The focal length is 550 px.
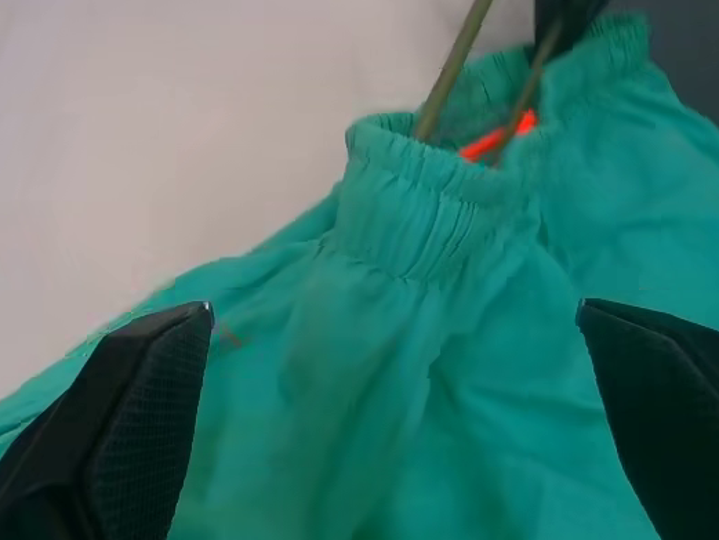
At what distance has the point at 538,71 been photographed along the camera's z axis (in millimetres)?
224

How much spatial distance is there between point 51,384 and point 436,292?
0.151 m

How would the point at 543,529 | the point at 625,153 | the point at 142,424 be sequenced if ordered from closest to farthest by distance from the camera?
1. the point at 142,424
2. the point at 543,529
3. the point at 625,153

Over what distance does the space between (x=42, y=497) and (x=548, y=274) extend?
14.7cm

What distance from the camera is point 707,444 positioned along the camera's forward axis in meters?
0.068

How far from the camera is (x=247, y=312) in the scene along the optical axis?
18.1 cm

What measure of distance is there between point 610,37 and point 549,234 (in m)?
0.102

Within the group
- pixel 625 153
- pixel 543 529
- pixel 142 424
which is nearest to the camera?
pixel 142 424

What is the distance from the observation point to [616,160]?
206mm

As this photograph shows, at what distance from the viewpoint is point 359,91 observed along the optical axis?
0.290 m

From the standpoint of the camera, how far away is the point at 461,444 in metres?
0.162

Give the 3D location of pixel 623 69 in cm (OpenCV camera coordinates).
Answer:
(11.3, -8.6, 23.3)

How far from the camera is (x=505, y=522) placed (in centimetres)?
15.3

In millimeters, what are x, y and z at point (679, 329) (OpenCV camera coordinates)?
(46, 9, 79)

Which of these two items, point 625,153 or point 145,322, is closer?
point 145,322

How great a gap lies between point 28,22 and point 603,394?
1.458 feet

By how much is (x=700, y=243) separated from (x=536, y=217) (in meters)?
0.057

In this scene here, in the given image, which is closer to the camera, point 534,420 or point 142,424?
point 142,424

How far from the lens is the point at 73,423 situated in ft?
0.204

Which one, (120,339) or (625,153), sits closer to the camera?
(120,339)

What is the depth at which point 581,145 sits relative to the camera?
21.4 cm

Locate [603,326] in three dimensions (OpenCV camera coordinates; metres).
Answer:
(0.042, 0.010, 0.094)

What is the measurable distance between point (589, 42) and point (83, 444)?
0.790 ft
